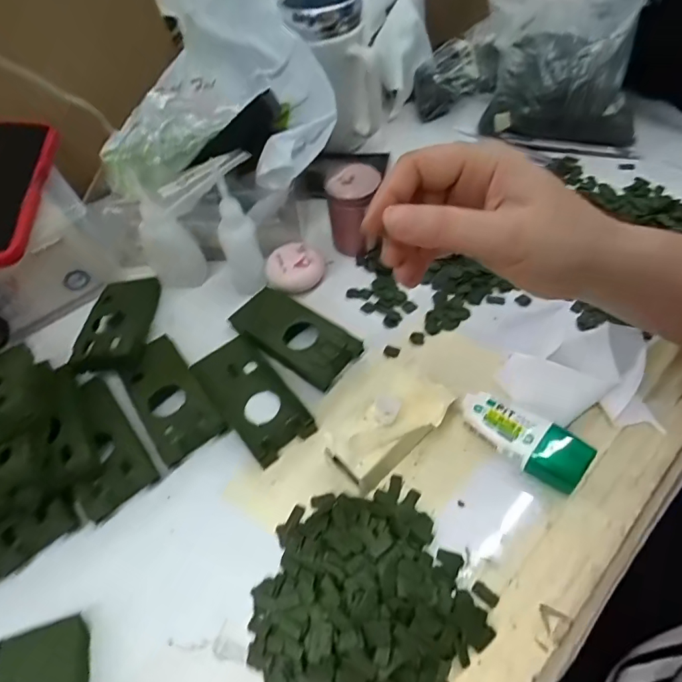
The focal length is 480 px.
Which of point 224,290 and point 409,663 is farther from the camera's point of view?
point 224,290

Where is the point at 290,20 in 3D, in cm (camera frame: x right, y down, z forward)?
(-4.4, -28.0, 42.1)

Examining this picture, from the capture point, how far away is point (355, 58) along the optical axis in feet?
1.440

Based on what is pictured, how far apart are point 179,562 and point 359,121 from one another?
0.426 m

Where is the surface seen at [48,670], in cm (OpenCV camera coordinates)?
(-15.1, 17.0, 24.9)

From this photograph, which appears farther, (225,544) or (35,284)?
(35,284)

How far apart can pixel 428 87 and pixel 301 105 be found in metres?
0.199

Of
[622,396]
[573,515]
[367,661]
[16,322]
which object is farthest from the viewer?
[16,322]

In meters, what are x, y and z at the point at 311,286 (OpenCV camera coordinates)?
(-0.024, -0.045, 0.397)

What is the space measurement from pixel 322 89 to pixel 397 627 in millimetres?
388

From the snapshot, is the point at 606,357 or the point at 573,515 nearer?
the point at 573,515

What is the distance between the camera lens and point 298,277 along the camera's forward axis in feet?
1.295

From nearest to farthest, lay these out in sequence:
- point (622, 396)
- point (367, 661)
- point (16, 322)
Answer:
1. point (367, 661)
2. point (622, 396)
3. point (16, 322)

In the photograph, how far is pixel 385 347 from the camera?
0.364 meters

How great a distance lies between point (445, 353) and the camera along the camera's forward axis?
358 mm

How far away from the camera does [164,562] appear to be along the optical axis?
289 mm

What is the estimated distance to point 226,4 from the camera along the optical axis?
414 mm

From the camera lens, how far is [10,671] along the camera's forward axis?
251 mm

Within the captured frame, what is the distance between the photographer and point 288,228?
0.408m

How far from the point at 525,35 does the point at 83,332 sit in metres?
0.531

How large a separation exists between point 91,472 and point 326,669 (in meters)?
0.179

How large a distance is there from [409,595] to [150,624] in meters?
0.146

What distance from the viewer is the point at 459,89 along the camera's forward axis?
1.733 ft
